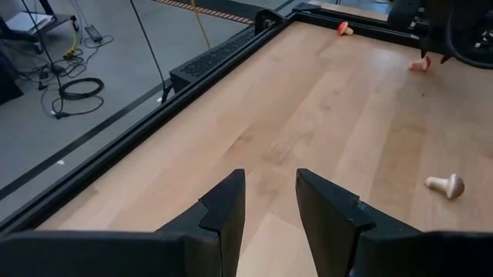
Input: Find the left/right offset of the mushroom at [449, 185] relative to the tips of the gripper. Answer in millimetres.
Output: right 225 mm
Input: Suppose you drive the end effector forward by 290 mm. Would you still come up short of the mushroom at [449, 185]?
Output: no
